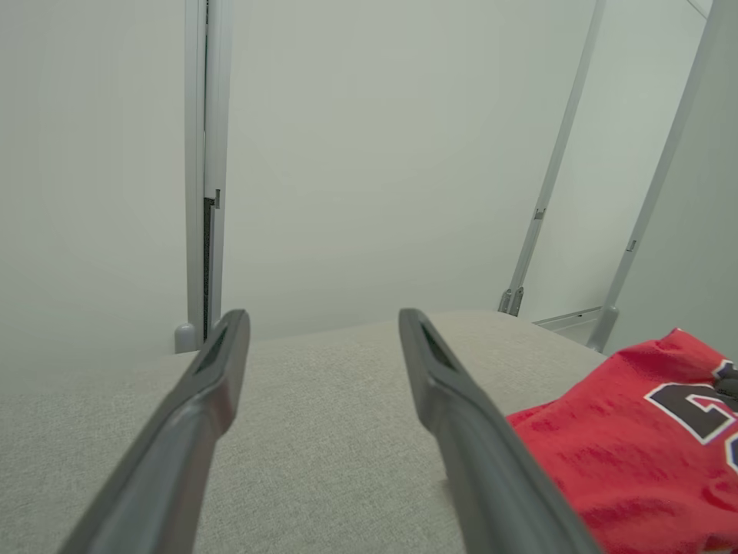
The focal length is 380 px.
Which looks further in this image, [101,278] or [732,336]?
[732,336]

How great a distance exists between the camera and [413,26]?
0.78 m

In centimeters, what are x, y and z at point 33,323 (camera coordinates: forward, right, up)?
(55.2, -54.8, -7.5)

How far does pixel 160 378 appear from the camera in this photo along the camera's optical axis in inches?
13.67

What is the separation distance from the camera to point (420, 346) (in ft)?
0.29

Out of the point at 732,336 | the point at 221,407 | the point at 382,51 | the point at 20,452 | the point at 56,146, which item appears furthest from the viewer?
the point at 732,336

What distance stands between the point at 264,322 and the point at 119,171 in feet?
1.30

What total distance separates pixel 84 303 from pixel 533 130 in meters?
1.15

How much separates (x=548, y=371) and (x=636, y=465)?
25.4 cm

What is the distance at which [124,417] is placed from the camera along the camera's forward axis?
0.28 metres

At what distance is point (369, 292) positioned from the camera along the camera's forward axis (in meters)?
0.95

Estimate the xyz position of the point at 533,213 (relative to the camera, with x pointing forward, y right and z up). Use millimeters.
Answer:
(1240, 513, 197)

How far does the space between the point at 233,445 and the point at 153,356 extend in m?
0.52

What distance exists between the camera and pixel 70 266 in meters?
0.56

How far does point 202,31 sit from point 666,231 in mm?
1251

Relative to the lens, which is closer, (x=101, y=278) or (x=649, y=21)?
(x=101, y=278)

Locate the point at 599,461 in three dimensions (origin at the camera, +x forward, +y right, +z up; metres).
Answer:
(0.249, 0.149, -0.120)

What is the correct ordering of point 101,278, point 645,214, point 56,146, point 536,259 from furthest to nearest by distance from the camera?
point 536,259, point 645,214, point 101,278, point 56,146

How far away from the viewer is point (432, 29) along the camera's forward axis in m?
0.80

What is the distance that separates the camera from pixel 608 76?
3.971 ft

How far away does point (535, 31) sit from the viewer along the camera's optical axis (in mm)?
970

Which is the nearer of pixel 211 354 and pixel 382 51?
pixel 211 354

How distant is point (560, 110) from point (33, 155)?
1243mm
